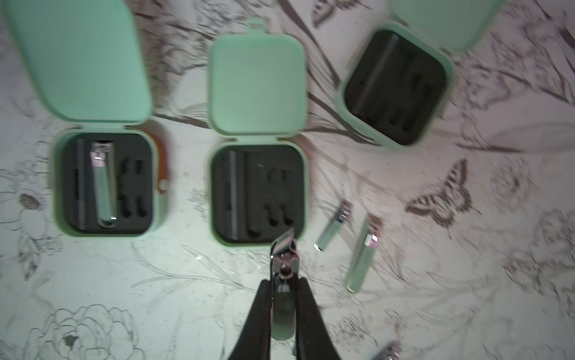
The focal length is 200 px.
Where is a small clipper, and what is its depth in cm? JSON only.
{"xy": [344, 210], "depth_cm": 23.4}
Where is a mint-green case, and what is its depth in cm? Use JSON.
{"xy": [444, 26], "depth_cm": 21.3}
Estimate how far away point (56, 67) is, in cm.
18.6
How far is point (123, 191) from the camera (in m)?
0.22
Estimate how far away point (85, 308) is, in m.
0.23
